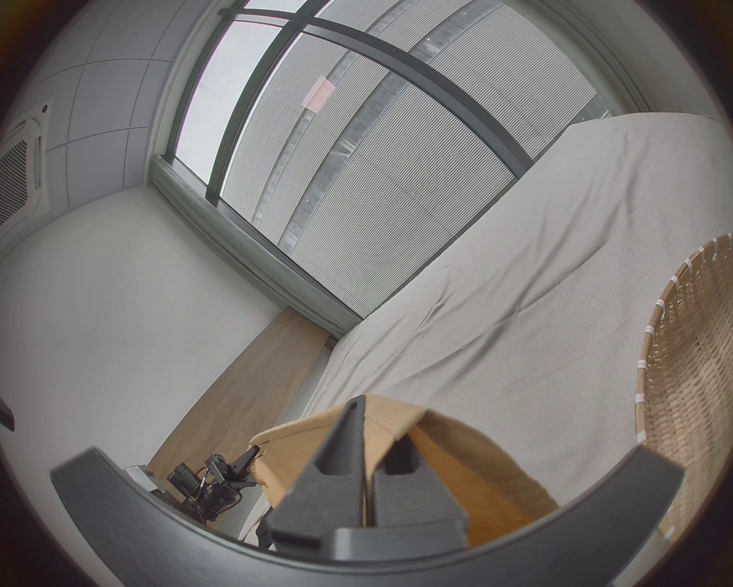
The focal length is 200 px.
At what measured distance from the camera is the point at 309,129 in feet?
3.074

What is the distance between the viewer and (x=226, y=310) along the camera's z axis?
1164mm

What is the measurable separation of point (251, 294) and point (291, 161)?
97.4 cm

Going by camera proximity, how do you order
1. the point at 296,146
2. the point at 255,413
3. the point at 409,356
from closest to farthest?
the point at 409,356
the point at 255,413
the point at 296,146

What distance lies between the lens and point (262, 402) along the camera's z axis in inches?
35.65

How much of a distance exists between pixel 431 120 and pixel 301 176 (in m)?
0.814

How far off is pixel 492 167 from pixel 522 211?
1.595ft

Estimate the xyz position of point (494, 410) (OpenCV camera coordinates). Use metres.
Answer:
(0.195, 0.176, 0.242)

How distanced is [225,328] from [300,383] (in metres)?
0.587

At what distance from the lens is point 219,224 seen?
1.181m

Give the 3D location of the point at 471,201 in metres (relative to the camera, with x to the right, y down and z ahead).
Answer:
(0.552, -0.487, 0.914)

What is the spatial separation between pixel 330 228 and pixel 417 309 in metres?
0.784

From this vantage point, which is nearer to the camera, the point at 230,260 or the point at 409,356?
the point at 409,356

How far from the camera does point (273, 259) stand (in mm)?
1262

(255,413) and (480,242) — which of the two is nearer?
(480,242)

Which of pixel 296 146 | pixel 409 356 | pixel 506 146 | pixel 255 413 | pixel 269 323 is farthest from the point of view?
pixel 269 323

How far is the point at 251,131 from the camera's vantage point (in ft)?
3.299

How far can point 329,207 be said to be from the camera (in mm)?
1144

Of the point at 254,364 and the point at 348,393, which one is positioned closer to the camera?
the point at 348,393

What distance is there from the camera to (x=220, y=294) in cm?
119.9

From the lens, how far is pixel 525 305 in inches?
12.57

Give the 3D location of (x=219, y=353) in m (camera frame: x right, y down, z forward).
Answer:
(-0.857, 0.345, 0.969)

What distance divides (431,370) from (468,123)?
110.1 cm
